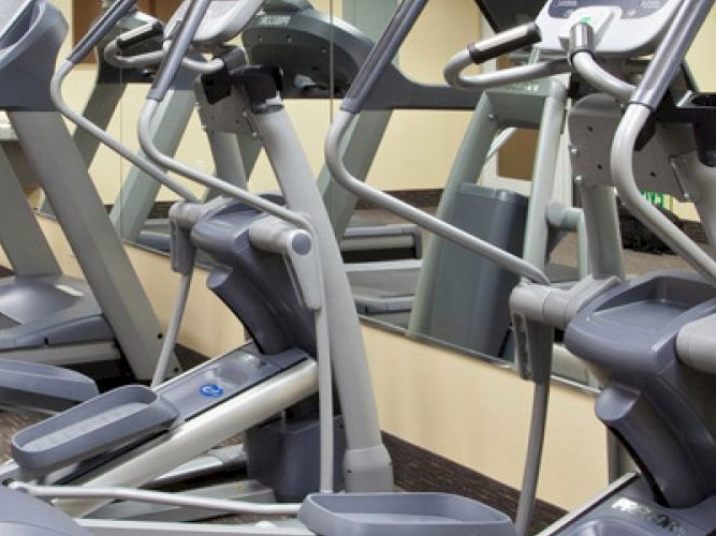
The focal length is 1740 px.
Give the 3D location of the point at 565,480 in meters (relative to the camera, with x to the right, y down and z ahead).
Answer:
(0.40, 0.42, 3.41)

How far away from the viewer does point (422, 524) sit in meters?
2.41

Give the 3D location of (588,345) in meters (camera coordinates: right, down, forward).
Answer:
(0.32, 0.11, 2.44)

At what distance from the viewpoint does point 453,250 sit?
4.08 metres

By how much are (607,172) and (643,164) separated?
0.16 feet

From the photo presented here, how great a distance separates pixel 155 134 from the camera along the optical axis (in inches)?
218

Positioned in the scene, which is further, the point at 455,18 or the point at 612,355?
the point at 455,18

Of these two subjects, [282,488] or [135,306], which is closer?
[282,488]

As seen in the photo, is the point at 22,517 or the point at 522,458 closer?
the point at 22,517

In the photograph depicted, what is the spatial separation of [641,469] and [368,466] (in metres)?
0.98

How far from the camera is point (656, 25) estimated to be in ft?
7.24

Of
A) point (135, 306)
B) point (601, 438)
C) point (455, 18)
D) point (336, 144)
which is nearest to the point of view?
point (336, 144)

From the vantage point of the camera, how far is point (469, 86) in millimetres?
2397

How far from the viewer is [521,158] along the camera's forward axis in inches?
157

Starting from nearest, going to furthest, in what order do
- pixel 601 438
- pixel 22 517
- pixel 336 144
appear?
pixel 22 517 → pixel 336 144 → pixel 601 438

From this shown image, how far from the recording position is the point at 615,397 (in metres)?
2.44

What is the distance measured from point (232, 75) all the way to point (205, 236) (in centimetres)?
37

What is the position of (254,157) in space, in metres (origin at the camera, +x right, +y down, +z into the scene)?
(-0.32, -0.34, 5.36)

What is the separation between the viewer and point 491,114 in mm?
4106

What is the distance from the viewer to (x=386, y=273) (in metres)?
4.46

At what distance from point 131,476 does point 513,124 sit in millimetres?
1268

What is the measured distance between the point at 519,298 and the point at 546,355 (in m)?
0.11

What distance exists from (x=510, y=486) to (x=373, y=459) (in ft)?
1.11
